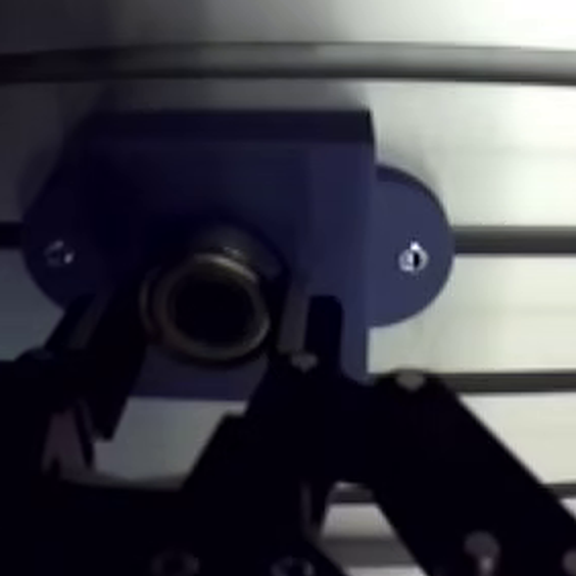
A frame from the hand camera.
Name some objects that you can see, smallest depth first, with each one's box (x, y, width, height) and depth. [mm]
- metal cylindrical connector: [141, 231, 133, 135], 180 mm
- blue mounting block: [22, 110, 431, 288], 184 mm

